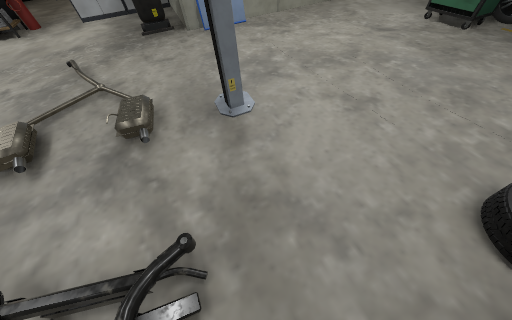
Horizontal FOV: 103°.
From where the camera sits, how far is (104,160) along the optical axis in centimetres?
176.0

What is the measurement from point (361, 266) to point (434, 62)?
271.1 cm

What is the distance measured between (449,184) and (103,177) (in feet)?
8.376

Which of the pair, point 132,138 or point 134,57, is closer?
point 132,138

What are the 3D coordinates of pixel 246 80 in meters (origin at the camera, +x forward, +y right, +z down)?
(2.475, -0.115, -0.960)

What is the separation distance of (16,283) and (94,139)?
1201 mm

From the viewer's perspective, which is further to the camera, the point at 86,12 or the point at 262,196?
the point at 86,12

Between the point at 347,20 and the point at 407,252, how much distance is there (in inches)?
153.48

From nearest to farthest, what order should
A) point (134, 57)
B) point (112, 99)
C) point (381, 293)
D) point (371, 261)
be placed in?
point (381, 293) < point (371, 261) < point (112, 99) < point (134, 57)

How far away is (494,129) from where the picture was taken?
1700 mm

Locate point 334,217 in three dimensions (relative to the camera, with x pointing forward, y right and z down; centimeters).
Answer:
(130.2, 49.9, 36.5)

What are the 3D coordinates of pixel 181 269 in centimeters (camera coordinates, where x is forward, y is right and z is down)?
(110.5, -40.2, 59.0)

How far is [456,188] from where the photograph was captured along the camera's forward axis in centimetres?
137.7

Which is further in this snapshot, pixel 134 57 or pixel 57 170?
pixel 134 57

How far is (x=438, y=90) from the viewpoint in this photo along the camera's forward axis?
209.6cm

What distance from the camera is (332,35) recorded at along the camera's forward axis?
3192mm

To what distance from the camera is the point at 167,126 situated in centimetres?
200.3

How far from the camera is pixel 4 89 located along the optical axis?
2732 mm

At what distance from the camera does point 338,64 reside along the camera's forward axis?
258.3 centimetres

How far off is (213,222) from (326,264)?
0.716 metres

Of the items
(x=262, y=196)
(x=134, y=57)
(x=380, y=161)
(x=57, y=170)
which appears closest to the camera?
(x=262, y=196)

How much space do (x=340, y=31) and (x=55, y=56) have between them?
4.667 meters

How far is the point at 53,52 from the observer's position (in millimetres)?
3497
